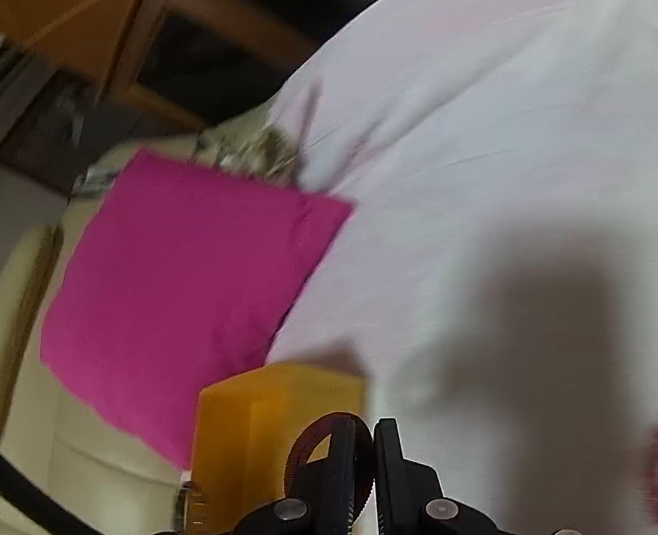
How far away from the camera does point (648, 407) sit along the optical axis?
13.4cm

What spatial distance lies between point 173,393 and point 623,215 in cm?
44.8

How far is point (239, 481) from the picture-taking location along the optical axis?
384 mm

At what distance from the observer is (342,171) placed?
0.53 m

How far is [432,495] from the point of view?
0.08 metres

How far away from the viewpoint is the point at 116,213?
1.703 feet

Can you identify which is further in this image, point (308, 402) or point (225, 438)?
point (225, 438)

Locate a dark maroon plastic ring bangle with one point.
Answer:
[315,442]

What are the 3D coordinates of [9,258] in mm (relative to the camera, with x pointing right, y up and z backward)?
(-677, 44, -679)

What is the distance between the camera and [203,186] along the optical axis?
0.51 meters

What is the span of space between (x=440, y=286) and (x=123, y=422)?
419mm

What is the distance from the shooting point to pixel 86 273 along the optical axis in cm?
49.5

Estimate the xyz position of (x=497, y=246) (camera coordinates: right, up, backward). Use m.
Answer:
(0.109, 0.015, -0.252)

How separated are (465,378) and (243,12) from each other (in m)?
0.77

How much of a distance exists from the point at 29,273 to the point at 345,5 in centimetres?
89.6

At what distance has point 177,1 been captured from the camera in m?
0.65

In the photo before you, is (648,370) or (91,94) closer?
(648,370)
